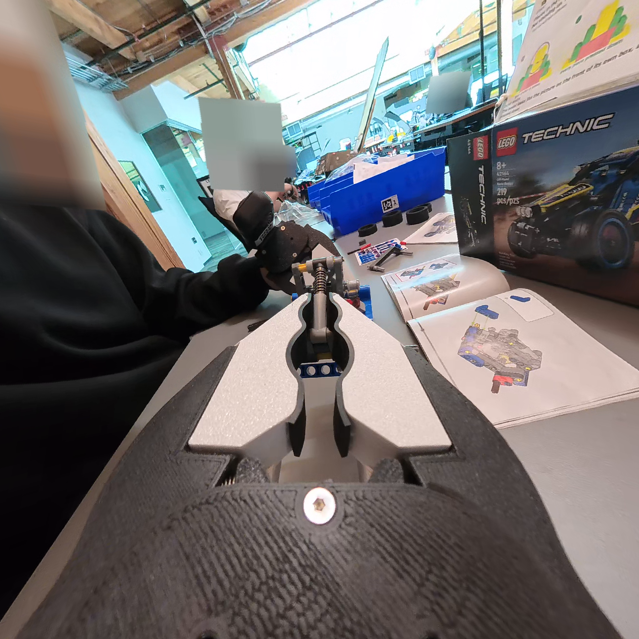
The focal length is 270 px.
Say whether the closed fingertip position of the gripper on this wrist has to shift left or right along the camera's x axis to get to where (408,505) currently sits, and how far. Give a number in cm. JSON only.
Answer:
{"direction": "right", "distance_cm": 1.7}

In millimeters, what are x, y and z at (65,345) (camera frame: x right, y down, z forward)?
(-261, 26, 275)

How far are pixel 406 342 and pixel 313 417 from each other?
11.1 centimetres

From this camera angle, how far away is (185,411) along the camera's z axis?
0.234ft

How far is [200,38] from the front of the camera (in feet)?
12.30

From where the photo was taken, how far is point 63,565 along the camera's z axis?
0.610 ft

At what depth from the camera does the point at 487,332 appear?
216 mm

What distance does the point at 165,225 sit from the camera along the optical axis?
428.2 centimetres

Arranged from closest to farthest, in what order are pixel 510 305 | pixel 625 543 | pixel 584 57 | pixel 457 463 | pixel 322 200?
pixel 457 463, pixel 625 543, pixel 510 305, pixel 584 57, pixel 322 200

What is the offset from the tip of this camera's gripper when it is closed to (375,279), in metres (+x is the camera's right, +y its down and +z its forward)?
(0.083, -0.044, 0.242)

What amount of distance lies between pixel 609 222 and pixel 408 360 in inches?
8.51

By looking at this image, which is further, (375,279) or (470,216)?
(375,279)

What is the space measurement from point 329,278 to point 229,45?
562.2 centimetres

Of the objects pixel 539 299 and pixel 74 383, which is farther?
pixel 74 383

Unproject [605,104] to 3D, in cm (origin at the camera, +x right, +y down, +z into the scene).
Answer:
(17.7, -13.3, 16.6)

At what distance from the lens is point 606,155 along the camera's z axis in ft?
0.57

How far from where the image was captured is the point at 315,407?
0.23 m

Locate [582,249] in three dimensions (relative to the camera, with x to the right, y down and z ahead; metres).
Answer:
(0.207, -0.056, 0.212)

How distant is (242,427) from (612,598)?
0.497 feet

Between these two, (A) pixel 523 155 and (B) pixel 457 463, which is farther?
(A) pixel 523 155

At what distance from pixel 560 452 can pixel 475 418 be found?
120 millimetres

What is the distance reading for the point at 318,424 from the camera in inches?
8.32

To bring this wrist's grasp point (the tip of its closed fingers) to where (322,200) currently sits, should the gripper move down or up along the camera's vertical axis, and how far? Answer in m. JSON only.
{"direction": "up", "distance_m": 0.341}

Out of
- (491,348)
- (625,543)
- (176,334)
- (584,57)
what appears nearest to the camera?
(625,543)

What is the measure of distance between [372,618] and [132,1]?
558.6cm

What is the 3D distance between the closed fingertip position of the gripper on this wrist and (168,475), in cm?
11.1

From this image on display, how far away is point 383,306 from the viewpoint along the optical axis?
326 mm
